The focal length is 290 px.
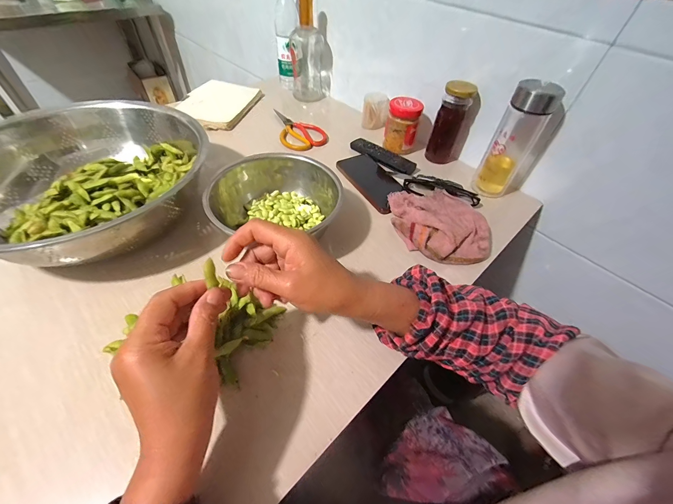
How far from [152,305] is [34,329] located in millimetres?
249

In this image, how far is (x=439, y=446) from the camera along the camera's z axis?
0.452 metres

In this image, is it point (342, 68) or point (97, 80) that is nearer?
point (342, 68)

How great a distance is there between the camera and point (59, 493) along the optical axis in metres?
0.245

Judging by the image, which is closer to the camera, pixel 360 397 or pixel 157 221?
pixel 360 397

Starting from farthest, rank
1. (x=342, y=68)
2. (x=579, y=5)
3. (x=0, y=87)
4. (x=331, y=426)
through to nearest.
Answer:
(x=0, y=87) > (x=342, y=68) > (x=579, y=5) > (x=331, y=426)

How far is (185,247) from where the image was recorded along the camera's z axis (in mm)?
430

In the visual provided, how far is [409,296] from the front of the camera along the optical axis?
11.75 inches

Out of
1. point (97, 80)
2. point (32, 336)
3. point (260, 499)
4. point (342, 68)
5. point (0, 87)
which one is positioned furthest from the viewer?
point (97, 80)

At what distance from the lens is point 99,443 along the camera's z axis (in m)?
0.271

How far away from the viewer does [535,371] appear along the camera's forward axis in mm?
296

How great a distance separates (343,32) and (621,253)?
2.435ft

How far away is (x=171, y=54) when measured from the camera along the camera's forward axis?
1.354 m

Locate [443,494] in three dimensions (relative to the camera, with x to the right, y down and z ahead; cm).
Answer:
(14.8, 33.5, 40.0)

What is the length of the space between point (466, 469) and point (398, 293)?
314 millimetres

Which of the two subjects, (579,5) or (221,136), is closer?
(579,5)

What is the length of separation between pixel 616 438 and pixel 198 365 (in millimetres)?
336

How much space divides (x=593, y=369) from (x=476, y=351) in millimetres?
96

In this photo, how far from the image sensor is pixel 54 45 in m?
1.592

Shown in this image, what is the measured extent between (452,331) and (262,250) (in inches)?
8.29

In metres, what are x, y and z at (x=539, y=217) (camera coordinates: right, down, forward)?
(0.404, -0.069, 0.576)

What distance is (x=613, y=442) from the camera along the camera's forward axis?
0.236m

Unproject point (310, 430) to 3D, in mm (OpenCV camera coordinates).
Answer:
(-26, 178, 288)
